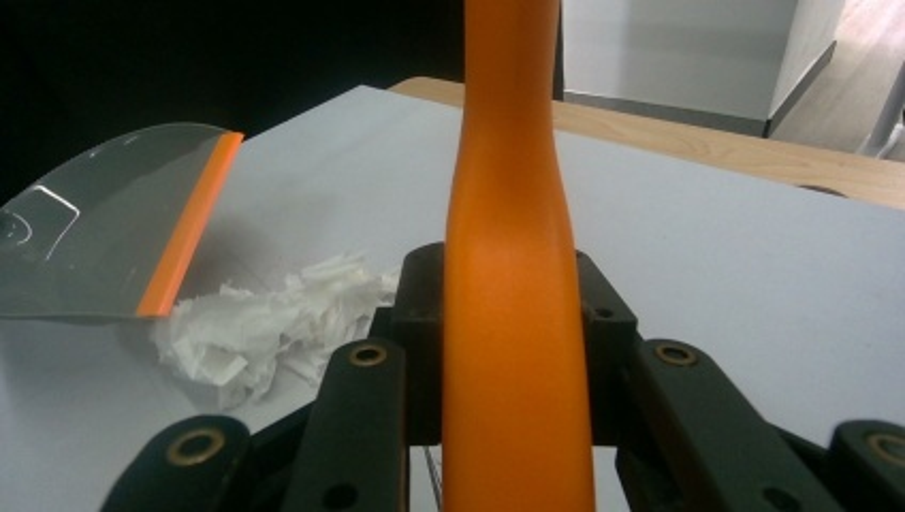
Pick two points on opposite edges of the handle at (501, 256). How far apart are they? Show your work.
True span ≈ 2.3 cm
Edge pixels: (445, 258), (575, 254)
Span in the image = √((575 - 445)² + (258 - 254)²) = 130 px
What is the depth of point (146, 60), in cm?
71.7
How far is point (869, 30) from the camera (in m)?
2.058
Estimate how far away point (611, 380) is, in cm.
7.8
